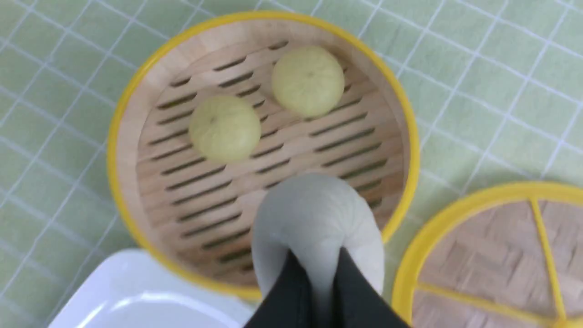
**Answer this for the image: the spot at pixel column 143, row 146 closer to the camera than the spot at pixel column 386, row 24? Reply YES or NO.**
YES

**Do you think the spot at pixel column 109, row 14 or the spot at pixel column 155, row 78 is closer to the camera?**
Comparing the spot at pixel column 109, row 14 with the spot at pixel column 155, row 78, the nearer to the camera is the spot at pixel column 155, row 78.

**Compute the depth of the spot at pixel column 548, row 69 in camera coordinates. [centimeters]**
The photo places the spot at pixel column 548, row 69 at a depth of 33.7 centimeters.

**In this image, is the spot at pixel column 87, row 171 over 60 centimeters away from the camera? Reply YES or NO.**
NO

**What depth does the camera see the spot at pixel column 149, row 171 at in centimeters?**
The distance from the camera to the spot at pixel column 149, row 171 is 30.3 centimeters.

